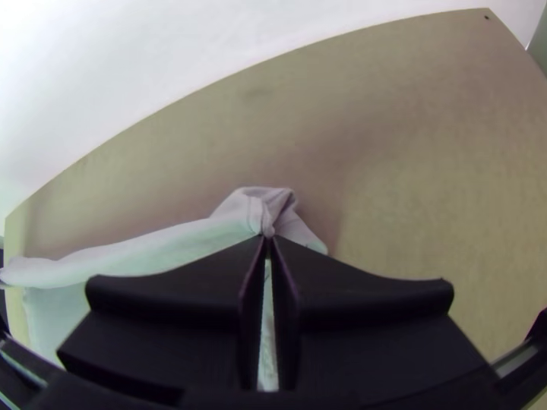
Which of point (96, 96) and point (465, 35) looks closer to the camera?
point (465, 35)

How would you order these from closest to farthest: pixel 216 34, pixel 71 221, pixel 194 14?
pixel 194 14 < pixel 216 34 < pixel 71 221

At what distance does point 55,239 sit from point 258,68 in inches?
16.02

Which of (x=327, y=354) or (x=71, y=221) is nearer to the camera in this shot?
(x=327, y=354)

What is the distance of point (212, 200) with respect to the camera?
22.6 centimetres

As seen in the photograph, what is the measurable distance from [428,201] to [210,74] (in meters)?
0.25

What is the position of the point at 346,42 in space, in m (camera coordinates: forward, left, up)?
(0.215, -0.074, 0.158)

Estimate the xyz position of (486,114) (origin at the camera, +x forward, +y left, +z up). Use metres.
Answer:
(0.157, -0.183, 0.070)

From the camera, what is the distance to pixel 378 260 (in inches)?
6.78

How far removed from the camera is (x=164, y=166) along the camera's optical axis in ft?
0.84

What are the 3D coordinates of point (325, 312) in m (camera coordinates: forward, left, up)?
(0.039, -0.008, -0.018)

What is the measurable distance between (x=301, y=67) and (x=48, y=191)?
19.43 inches

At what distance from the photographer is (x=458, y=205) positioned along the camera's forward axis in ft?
0.52

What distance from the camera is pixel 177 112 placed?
0.27 meters

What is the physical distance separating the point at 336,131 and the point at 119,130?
0.29 meters

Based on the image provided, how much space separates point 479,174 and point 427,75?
3.88 inches

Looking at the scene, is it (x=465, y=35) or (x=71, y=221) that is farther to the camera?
(x=71, y=221)

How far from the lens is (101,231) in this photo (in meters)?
0.27

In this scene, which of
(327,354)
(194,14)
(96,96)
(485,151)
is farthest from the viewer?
(96,96)

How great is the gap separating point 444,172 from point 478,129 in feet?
0.17

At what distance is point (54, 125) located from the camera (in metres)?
0.27

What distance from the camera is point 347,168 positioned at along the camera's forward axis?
193mm

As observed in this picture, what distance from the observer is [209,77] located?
0.26m
